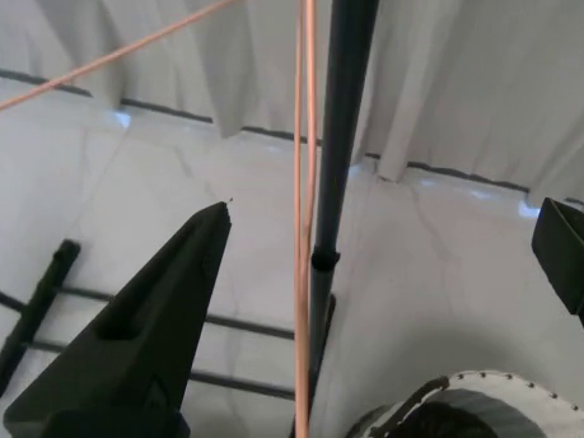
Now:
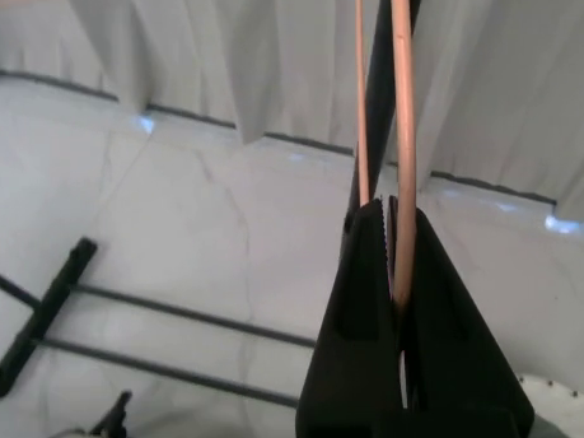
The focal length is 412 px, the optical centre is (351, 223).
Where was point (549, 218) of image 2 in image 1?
[521, 205]
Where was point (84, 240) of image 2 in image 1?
[67, 242]
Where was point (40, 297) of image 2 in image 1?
[26, 301]
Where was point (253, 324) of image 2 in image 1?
[238, 318]
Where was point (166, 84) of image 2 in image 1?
[139, 80]
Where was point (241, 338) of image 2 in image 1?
[226, 332]
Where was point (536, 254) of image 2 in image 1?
[509, 240]
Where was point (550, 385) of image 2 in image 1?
[509, 378]
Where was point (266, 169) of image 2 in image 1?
[245, 164]
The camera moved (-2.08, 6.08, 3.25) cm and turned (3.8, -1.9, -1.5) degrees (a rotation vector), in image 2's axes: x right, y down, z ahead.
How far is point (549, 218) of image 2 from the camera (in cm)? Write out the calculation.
Same point in image 1: (521, 205)
Lens distortion: small
Corrected for the turn = (521, 205) rotated by (-3.8, 1.9, 1.5) degrees = (537, 237)
Parallax in y = 237 − 218 = 19 px
Pixels from centre = 237 − 223 = 14 px
Depth = (focal length × move down − pixels from centre × move ahead) / parallax = (412 × 6.08 − 14 × 3.25) / 19 = (2504.96 − 45.5) / 19 = 2459.46 / 19 = 129.4 cm
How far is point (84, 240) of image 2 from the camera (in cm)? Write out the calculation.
Same point in image 1: (67, 242)
Lens distortion: small
Corrected for the turn = (67, 242) rotated by (-3.8, 1.9, 1.5) degrees = (85, 262)
Parallax in y = 262 − 240 = 22 px
Pixels from centre = 262 − 223 = 39 px
Depth = (focal length × move down − pixels from centre × move ahead) / parallax = (412 × 6.08 − 39 × 3.25) / 22 = (2504.96 − 126.75) / 22 = 2378.21 / 22 = 108.1 cm
